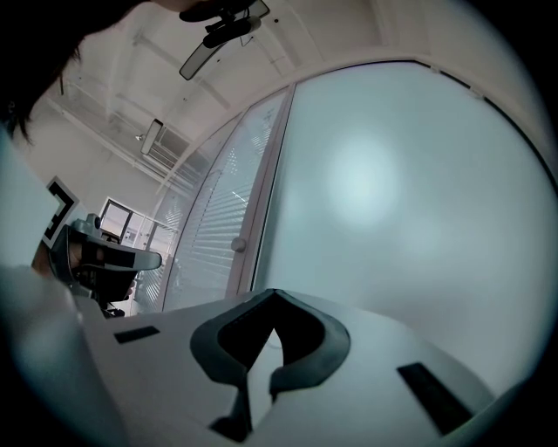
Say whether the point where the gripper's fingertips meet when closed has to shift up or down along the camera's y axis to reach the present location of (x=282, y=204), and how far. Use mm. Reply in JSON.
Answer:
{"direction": "up", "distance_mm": 94}

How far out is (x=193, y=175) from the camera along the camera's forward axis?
2.570ft

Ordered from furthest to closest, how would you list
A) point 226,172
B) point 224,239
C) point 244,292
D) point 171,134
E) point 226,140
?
1. point 171,134
2. point 226,140
3. point 226,172
4. point 224,239
5. point 244,292

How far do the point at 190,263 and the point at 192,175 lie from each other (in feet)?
2.364

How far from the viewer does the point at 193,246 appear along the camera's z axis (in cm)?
40.6

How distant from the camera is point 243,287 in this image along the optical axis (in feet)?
0.758

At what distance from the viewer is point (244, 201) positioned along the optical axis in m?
0.347

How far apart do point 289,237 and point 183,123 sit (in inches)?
146.31

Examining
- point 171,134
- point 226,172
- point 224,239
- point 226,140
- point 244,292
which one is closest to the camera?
point 244,292

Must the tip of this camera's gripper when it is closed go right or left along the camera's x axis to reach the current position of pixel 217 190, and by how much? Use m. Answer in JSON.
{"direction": "left", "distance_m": 0.225}

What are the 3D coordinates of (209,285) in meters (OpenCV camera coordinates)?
(-0.172, 0.160, 0.290)

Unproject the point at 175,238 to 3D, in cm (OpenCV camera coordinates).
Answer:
(-47.4, 7.7, 51.6)

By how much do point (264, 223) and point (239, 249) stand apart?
75 millimetres

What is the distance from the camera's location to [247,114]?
82.8cm

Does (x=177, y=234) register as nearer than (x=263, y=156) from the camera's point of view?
No

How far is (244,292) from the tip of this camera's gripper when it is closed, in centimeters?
15.4

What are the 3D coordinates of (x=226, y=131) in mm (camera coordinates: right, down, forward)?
(-414, -723, 885)

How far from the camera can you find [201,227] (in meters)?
0.420

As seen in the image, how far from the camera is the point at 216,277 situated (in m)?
0.288

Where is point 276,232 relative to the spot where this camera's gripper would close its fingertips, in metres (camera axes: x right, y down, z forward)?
(0.004, -0.030, 0.177)

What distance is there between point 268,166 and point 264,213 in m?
0.150

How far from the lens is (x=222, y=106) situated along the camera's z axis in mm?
1936

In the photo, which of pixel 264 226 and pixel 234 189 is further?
pixel 234 189

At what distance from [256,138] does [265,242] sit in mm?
453

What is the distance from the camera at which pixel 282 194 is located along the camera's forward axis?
32.1cm

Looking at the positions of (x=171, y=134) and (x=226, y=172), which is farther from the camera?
(x=171, y=134)

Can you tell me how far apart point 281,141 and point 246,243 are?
1.075ft
